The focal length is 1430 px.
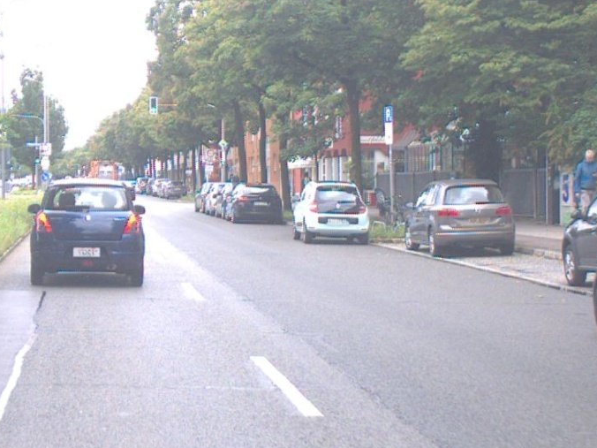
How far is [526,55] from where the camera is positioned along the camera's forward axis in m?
38.0

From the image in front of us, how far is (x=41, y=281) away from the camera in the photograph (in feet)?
64.9

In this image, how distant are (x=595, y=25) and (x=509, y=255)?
33.4 feet

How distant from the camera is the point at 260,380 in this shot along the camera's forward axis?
36.0 feet

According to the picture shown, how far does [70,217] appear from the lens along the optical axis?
775 inches

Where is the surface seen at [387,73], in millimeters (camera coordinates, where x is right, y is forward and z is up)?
(2755, 45316, 4498)

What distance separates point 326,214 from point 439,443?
28036mm

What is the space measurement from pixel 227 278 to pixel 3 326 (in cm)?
794

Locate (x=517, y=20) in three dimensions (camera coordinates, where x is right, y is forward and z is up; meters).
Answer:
(5.68, 38.19, 5.08)

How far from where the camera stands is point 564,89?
38758mm

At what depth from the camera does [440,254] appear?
3087 cm

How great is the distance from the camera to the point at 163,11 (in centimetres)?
7136

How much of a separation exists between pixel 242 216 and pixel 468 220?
23.8m

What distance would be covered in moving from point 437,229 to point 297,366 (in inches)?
772

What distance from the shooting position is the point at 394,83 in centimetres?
4804

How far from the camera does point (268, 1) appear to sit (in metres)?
42.5

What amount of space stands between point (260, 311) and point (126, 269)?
4188 mm

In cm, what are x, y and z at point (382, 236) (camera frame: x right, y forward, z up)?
(218, 3807, -30)
